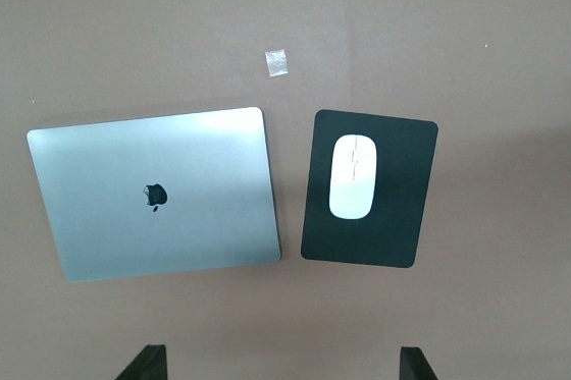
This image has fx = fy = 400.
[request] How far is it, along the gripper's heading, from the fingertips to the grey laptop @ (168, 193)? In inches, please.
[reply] 14.2 in
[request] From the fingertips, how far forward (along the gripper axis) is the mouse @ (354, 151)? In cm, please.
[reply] 37.0 cm
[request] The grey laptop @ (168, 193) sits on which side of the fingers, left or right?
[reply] left
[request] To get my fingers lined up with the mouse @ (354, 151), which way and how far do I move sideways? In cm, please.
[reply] 6.9 cm right
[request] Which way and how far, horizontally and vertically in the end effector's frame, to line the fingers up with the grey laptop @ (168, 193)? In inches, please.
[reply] 6.9 in left; 1.9 in up
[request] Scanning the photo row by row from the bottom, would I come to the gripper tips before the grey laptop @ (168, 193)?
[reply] yes
